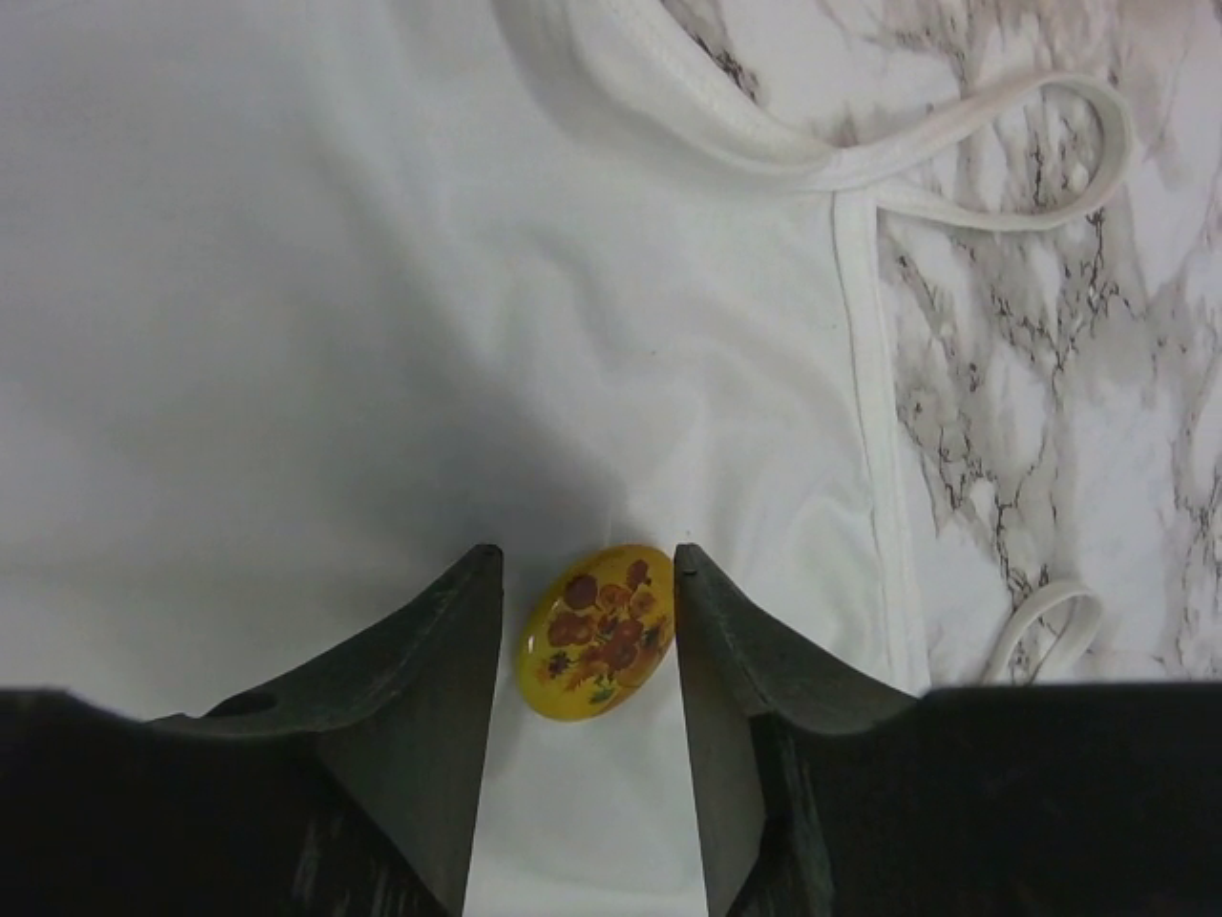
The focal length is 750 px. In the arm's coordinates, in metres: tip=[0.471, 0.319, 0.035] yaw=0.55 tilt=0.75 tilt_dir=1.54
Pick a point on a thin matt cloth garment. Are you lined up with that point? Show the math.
Thin matt cloth garment: pixel (384, 285)
Going straight down, the gripper lands at: (559, 540)
Error right in the picture ≈ -0.032 m
Error up in the picture ≈ 0.053 m
Picture right, in the arm's axes = (cos(yaw), sin(yaw)) = (cos(0.55), sin(0.55)) = (0.853, 0.523)
Picture up, in the arm's axes = (-sin(yaw), cos(yaw)) = (-0.523, 0.853)
Move = error right × picture right + error up × picture up = -0.032 × (0.853, 0.523) + 0.053 × (-0.523, 0.853) = (-0.055, 0.028) m
New position = tip + move = (0.471, 0.319) + (-0.055, 0.028) = (0.416, 0.347) m
Distance to move = √((-0.055)² + 0.028²) = 0.062 m
Lined up (within 0.02 m)? 0.062 ≥ 0.02, so no
